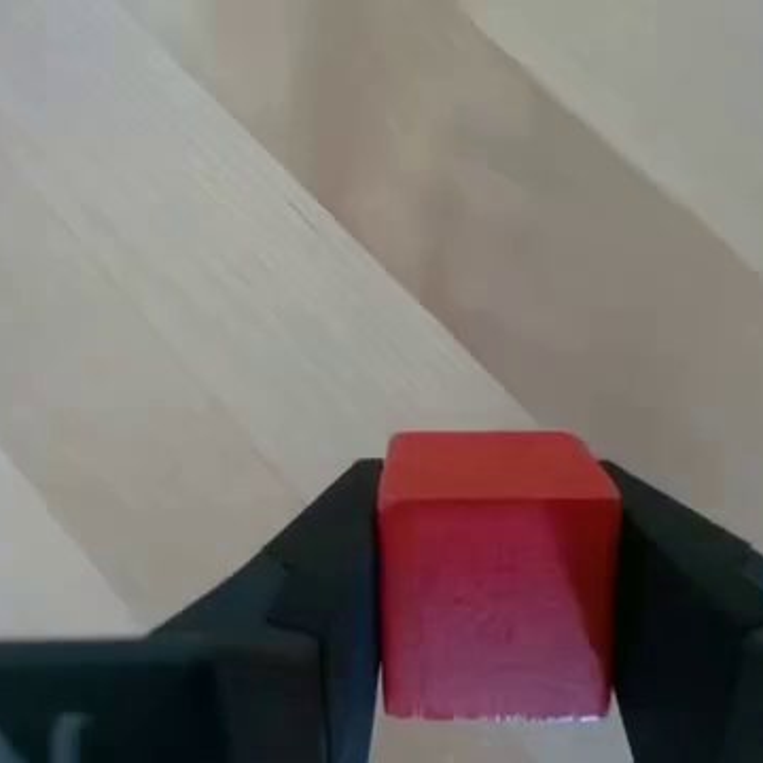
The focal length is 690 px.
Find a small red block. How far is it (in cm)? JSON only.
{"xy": [501, 573], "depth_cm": 8.4}
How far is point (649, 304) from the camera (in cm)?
13.7
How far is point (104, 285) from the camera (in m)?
0.164
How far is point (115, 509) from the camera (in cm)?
16.1
